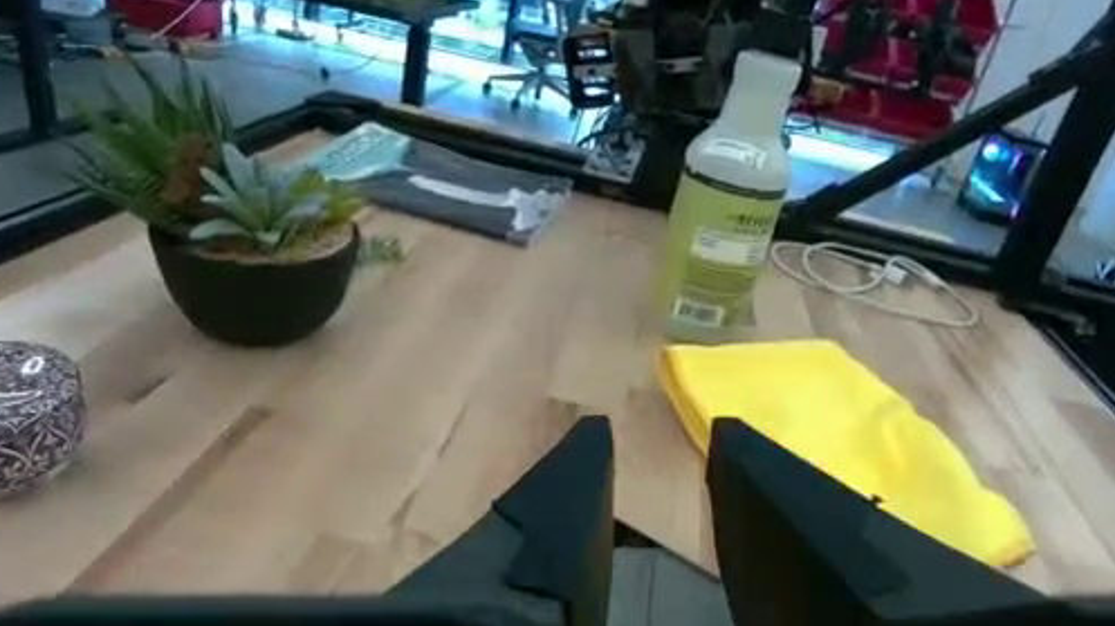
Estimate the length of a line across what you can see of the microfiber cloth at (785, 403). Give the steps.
Real span ≈ 19.4 cm
Opposite edges: (663, 356), (976, 478)
Span in the image = √((976 - 663)² + (478 - 356)²) = 336 px
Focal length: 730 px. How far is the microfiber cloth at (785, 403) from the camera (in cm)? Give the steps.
Depth = focal length × real span / span in the image = 730 × 19.4 / 336 = 42.1 cm
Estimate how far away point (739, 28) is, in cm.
58.4
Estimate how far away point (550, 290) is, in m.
0.58
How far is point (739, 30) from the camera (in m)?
0.58
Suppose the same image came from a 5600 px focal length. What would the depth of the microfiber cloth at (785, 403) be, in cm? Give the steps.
Depth = focal length × real span / span in the image = 5600 × 19.4 / 336 = 323.3 cm
